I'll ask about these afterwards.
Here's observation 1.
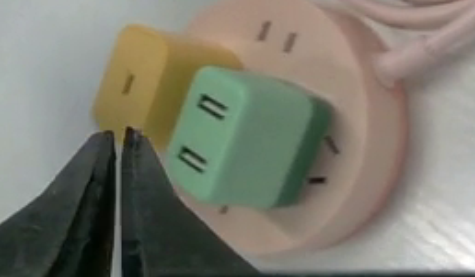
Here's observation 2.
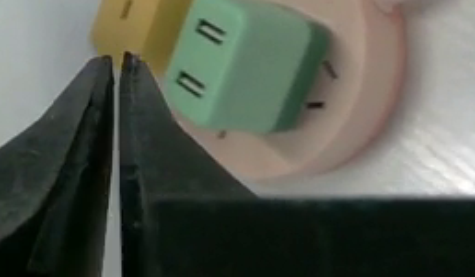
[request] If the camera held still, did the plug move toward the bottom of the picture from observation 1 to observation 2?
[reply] no
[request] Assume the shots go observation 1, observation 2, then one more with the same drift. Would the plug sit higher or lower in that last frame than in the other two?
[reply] higher
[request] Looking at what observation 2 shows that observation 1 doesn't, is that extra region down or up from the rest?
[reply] down
